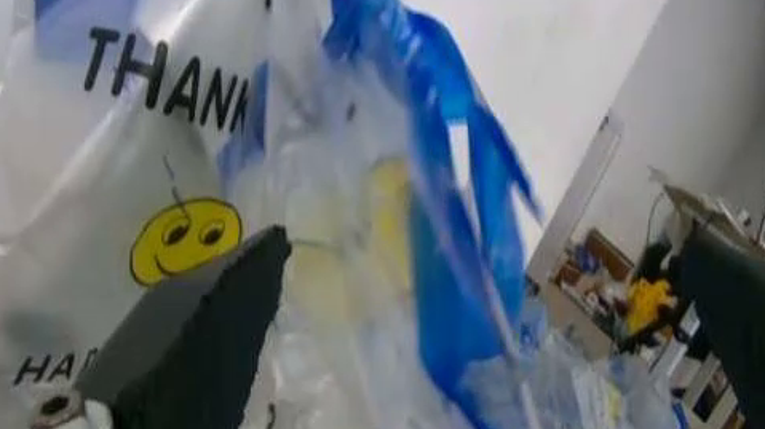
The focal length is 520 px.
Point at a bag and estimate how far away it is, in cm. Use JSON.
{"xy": [114, 176], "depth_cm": 30.1}
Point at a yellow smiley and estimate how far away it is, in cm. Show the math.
Location: (192, 232)
Edges: (131, 261), (235, 211)
Span in pixels = √((235 - 131)² + (261 - 211)²) = 115 px
Physical span ≈ 7.7 cm
Depth = focal length × physical span / span in pixels = 520 × 7.7 / 115 = 34.8 cm
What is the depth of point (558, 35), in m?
0.596
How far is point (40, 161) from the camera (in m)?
0.285
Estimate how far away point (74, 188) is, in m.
0.291
